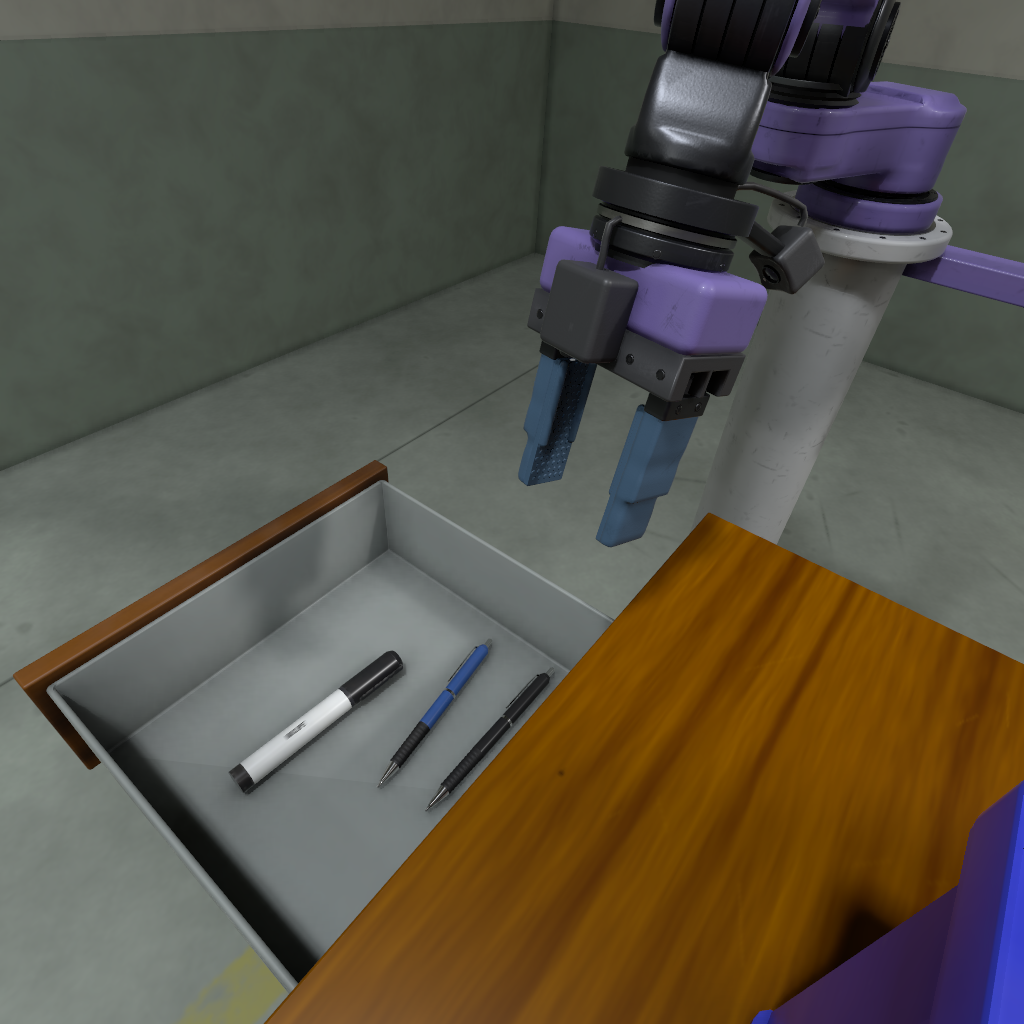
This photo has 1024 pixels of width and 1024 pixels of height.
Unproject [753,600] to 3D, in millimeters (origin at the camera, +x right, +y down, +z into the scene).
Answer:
(156, 57, 408)

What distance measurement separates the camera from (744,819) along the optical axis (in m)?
0.30

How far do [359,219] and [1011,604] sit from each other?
92.58 inches

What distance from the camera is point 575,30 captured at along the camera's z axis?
2.60 metres

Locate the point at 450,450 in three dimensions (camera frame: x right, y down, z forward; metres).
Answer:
(-0.189, -0.189, 1.941)

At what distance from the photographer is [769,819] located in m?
0.30

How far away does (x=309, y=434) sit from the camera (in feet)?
6.44

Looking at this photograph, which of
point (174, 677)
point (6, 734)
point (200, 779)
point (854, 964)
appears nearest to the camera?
point (854, 964)

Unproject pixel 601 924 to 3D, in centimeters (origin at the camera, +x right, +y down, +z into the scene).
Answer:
(3.8, 17.4, 26.7)

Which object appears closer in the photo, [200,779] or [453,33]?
[200,779]

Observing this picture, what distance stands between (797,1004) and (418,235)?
274.2 cm

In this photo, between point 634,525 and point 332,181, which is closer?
point 634,525

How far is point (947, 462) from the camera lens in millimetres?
2037

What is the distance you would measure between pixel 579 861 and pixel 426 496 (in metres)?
1.52

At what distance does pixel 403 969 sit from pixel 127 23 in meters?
2.08

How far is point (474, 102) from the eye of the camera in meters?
2.50

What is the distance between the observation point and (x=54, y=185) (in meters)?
1.56

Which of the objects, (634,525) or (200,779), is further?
(200,779)

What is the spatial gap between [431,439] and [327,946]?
1697 millimetres

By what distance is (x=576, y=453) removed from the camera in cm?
196.4

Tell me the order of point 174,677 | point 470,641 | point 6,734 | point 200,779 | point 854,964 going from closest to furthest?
point 854,964
point 200,779
point 174,677
point 470,641
point 6,734

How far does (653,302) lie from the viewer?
261 millimetres

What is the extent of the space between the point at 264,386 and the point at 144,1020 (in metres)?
1.74
